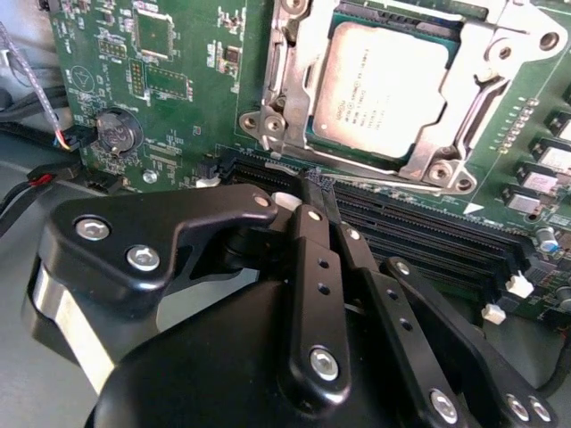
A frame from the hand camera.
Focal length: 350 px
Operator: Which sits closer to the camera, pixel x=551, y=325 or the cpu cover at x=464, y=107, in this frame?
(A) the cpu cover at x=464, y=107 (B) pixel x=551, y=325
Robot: (A)
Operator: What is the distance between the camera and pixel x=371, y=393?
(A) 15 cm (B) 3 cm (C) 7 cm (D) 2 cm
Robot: (C)
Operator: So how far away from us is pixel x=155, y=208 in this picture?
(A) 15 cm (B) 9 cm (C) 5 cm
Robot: (B)
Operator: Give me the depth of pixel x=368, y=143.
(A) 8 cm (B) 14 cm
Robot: (B)
